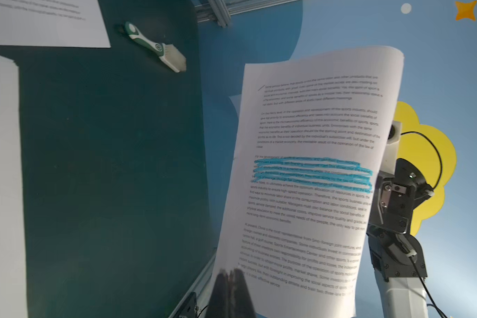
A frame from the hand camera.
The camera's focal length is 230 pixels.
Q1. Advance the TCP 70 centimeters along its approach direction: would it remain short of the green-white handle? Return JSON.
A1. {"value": false}

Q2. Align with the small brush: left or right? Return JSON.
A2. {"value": "left"}

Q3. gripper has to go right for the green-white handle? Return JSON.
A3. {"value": false}

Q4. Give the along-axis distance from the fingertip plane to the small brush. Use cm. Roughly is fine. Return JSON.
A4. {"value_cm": 43}

